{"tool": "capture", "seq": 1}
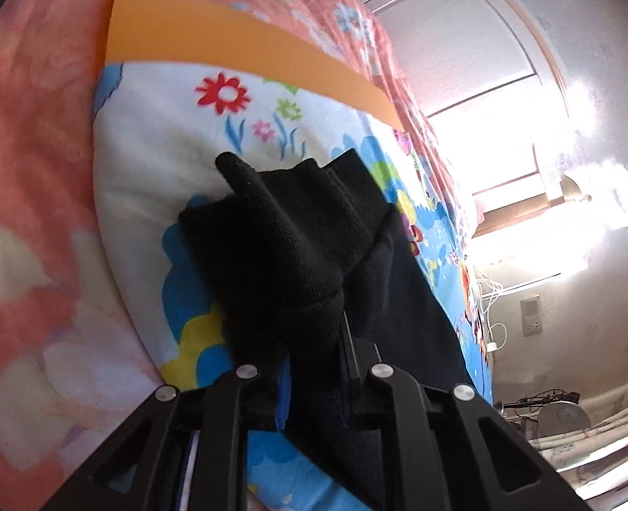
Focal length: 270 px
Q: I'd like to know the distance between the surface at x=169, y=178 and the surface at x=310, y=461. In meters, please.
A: 0.177
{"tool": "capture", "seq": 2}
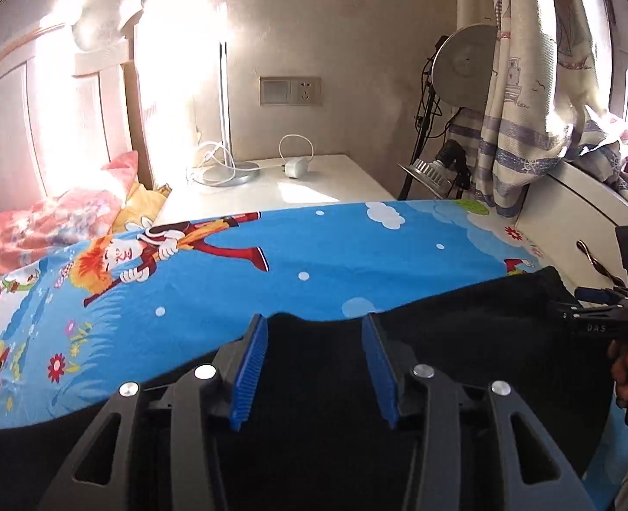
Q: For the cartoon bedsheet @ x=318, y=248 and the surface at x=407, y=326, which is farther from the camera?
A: cartoon bedsheet @ x=318, y=248
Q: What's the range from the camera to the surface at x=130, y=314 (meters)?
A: 0.245
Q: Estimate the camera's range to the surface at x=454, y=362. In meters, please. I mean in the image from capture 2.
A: 0.184
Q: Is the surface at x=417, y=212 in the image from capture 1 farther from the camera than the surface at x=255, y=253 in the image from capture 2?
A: yes
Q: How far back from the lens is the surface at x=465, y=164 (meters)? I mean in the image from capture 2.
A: 0.588
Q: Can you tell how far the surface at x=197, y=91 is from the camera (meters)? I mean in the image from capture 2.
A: 0.577
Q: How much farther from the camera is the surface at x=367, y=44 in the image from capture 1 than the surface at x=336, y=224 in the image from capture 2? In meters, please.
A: 0.148
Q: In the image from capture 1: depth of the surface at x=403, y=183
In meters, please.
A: 0.405
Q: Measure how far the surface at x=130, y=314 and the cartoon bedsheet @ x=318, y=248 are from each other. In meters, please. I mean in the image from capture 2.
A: 0.247
